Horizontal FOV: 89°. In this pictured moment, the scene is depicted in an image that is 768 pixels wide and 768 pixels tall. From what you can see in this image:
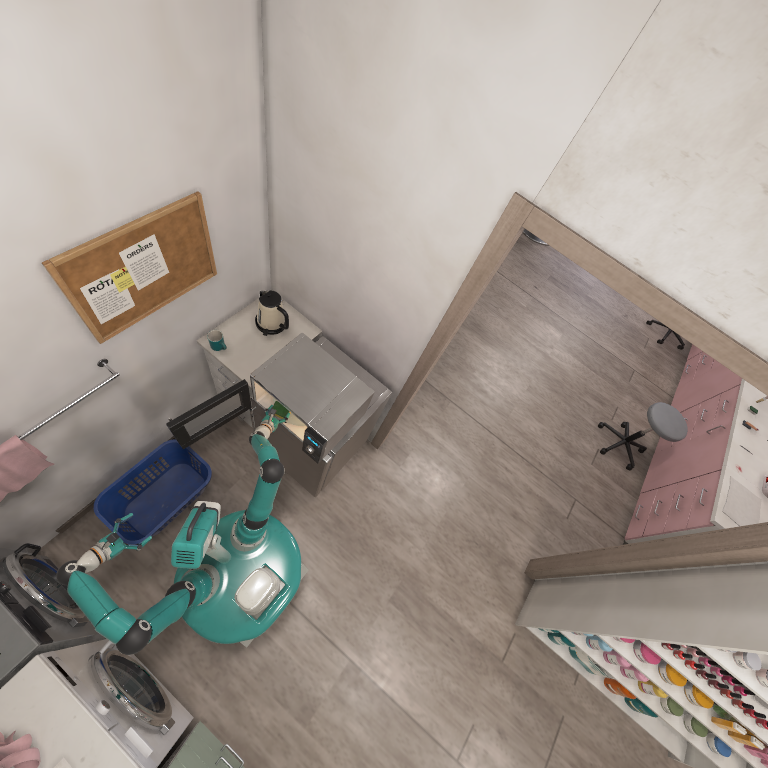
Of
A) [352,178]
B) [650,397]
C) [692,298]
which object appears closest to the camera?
[692,298]

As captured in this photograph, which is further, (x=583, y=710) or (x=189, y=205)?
(x=583, y=710)

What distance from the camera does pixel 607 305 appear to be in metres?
4.468

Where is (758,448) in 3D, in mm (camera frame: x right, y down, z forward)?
(2623, 452, 2740)

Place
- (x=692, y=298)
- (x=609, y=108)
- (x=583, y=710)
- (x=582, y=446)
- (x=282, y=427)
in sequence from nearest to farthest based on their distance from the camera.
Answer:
1. (x=609, y=108)
2. (x=692, y=298)
3. (x=282, y=427)
4. (x=583, y=710)
5. (x=582, y=446)

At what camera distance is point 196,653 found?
86.62 inches

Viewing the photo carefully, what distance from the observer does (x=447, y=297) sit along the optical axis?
1.595 m

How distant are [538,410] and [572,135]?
285.0cm

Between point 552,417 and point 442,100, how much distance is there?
2988mm

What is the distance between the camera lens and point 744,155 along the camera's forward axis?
82.9cm

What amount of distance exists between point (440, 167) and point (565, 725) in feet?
10.509

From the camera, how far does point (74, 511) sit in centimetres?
229.9

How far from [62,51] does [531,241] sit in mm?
4635

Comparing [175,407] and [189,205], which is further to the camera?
[175,407]

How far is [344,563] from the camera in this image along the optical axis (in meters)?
2.588

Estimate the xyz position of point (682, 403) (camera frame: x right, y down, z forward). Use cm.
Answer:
(278.3, 18.2, 364.7)

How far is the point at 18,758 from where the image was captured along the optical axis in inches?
49.78

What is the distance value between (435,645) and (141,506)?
206.1 centimetres

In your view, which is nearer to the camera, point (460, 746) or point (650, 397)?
point (460, 746)

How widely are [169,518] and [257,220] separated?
67.77 inches

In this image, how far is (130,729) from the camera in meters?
1.457

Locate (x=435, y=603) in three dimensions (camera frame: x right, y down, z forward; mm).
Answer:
(342, 1457, 2598)

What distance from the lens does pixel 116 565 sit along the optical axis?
230.7cm
